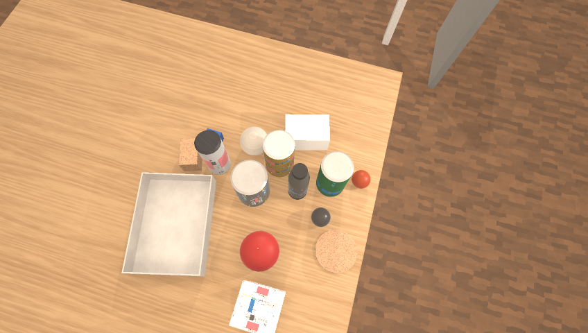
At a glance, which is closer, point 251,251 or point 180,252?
point 251,251

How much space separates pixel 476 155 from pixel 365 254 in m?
0.806

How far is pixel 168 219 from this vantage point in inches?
28.81

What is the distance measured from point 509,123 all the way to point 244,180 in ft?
5.741

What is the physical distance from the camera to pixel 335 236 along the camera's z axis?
0.727m

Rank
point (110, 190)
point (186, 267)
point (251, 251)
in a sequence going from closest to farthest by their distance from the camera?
point (251, 251)
point (186, 267)
point (110, 190)

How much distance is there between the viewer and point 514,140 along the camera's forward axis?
1.780m

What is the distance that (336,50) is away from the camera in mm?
1954

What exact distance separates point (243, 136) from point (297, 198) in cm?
18.5

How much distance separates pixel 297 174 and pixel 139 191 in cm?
35.1

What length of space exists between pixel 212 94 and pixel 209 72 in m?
0.069

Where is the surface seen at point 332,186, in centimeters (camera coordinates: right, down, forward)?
(8.0, 4.2, 68.4)

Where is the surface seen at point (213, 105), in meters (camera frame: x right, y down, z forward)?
(-0.204, -0.155, 0.836)

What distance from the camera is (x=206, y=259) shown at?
706mm

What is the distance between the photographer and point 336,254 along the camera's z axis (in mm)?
713

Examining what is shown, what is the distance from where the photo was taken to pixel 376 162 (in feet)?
2.602

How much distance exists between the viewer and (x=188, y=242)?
0.716 meters

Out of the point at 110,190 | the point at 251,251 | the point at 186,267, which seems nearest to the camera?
the point at 251,251

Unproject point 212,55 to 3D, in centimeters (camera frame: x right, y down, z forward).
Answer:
(-21.9, -29.9, 88.8)

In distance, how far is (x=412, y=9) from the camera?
81.76 inches

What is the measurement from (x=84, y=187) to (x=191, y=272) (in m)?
0.321
